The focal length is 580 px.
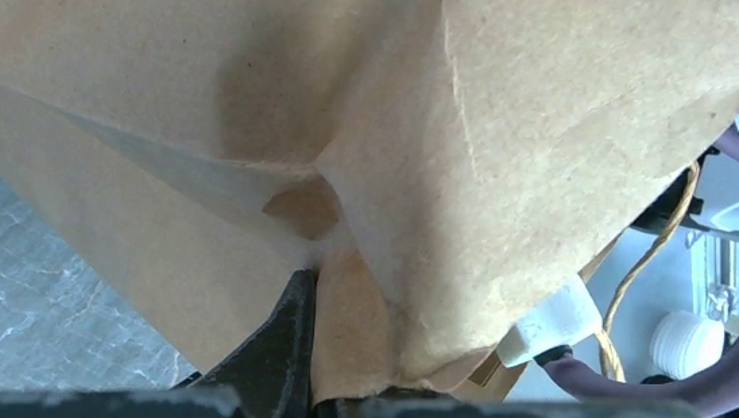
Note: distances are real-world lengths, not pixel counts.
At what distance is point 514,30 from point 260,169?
0.050 meters

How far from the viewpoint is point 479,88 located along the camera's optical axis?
0.078 meters

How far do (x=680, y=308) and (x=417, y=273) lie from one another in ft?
2.998

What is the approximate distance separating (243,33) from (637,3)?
6.3 cm

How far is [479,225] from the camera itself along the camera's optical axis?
7.9 cm

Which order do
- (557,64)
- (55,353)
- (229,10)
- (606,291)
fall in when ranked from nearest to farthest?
(557,64) < (229,10) < (55,353) < (606,291)

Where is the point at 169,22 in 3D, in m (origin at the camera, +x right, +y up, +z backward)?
(-0.038, 0.036, -0.108)

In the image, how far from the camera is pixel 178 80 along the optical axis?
4.31 inches

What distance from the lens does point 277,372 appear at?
8.2 centimetres

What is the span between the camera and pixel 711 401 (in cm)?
10.0

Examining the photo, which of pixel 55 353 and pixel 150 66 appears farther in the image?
pixel 55 353

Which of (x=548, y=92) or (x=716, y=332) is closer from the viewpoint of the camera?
(x=548, y=92)

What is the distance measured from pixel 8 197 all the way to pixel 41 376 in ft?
0.357

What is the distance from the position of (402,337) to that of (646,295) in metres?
0.799

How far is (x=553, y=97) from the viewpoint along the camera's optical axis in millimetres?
79

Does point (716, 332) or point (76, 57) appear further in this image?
point (716, 332)

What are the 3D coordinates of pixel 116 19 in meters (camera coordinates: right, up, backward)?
(-0.050, 0.038, -0.111)

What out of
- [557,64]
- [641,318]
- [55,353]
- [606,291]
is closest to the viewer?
[557,64]

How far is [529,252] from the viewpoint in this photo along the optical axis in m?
0.081

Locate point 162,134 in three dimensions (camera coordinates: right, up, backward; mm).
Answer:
(-41, 15, -112)

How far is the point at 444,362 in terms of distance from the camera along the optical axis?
8.7 cm

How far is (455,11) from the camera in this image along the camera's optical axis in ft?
0.255
